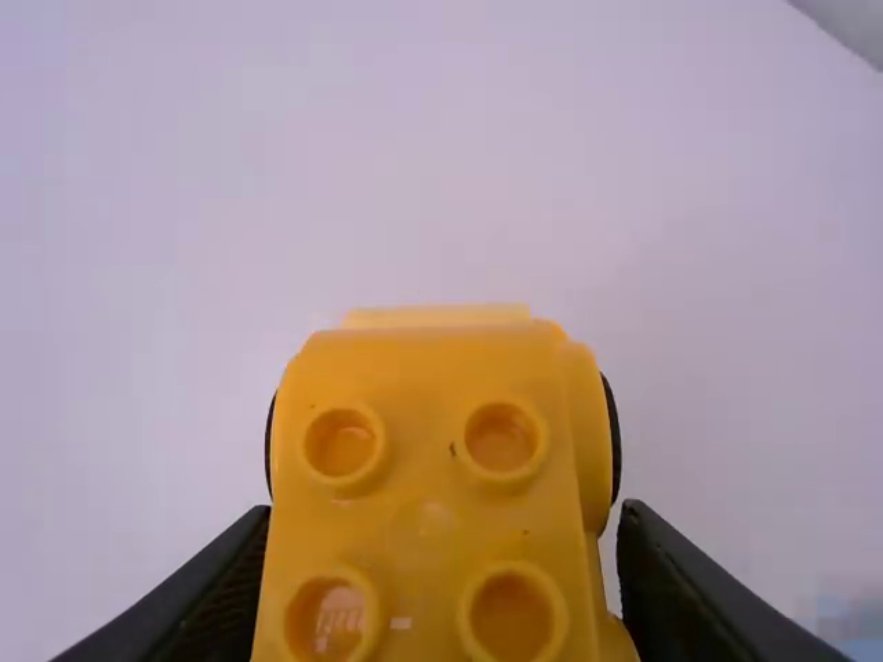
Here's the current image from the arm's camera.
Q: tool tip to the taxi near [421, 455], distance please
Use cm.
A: 3.1
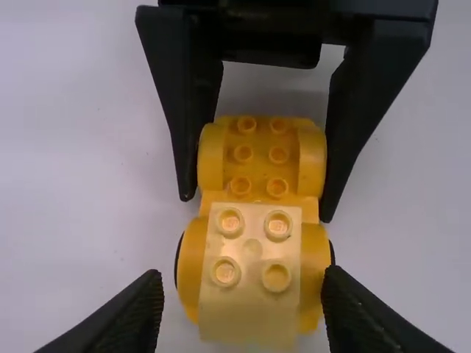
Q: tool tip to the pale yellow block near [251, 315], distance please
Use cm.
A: 1.0
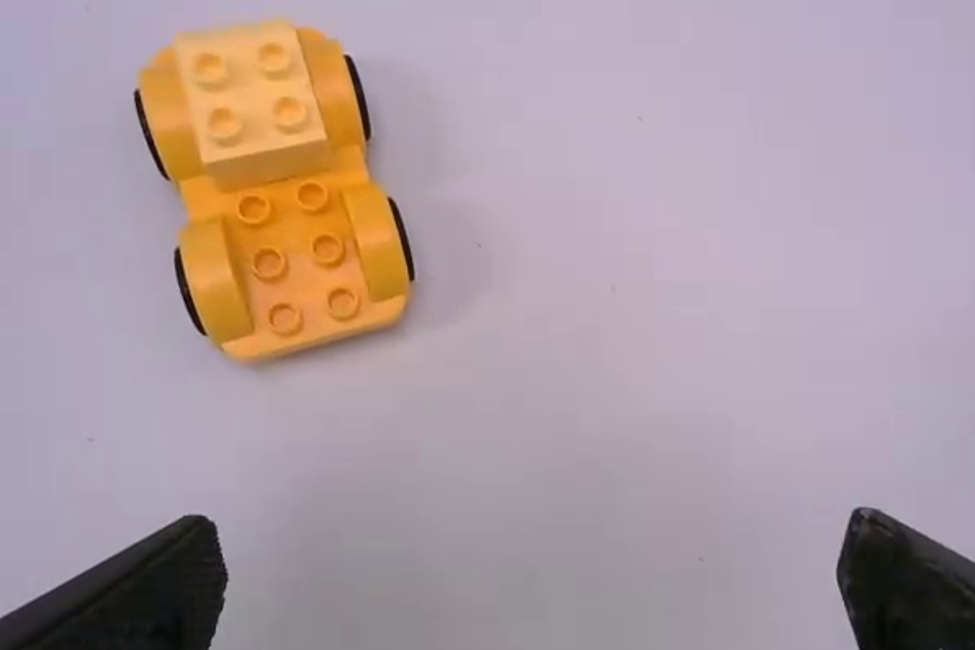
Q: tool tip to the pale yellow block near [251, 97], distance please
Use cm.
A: 13.6
